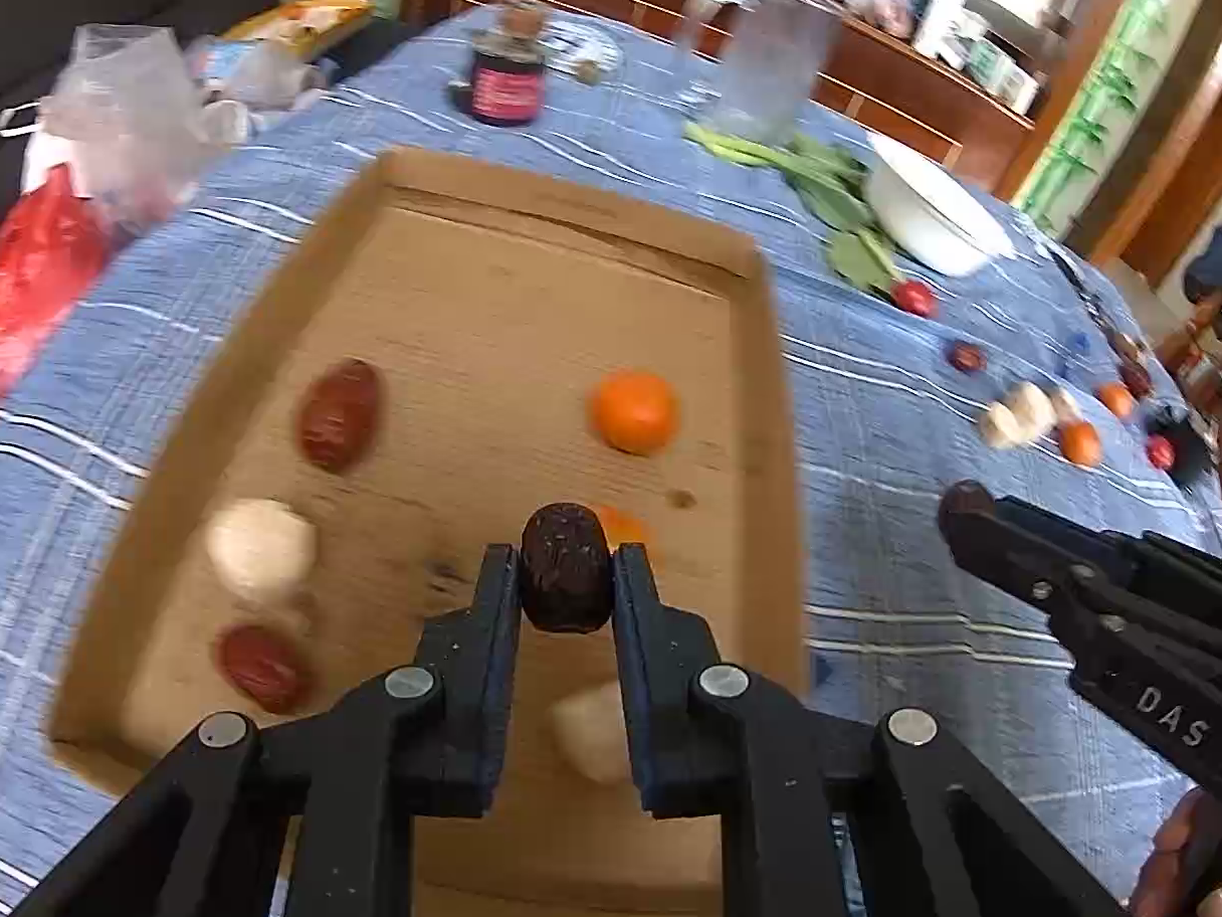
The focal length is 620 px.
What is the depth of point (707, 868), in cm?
14.9
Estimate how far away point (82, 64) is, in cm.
42.7
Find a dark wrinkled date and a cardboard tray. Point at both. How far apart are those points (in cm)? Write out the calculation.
Dark wrinkled date: at (565, 568), depth ~ 11.1 cm
Cardboard tray: at (756, 367), depth ~ 27.2 cm
Gap in the image plane ~ 9.8 cm
Depth gap = 27.2 - 11.1 = 16.1 cm
Distance = sqrt(gap in the image plane**2 + depth gap**2) = sqrt(9.8**2 + 16.1**2) = 18.8 cm
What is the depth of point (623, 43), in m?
0.552
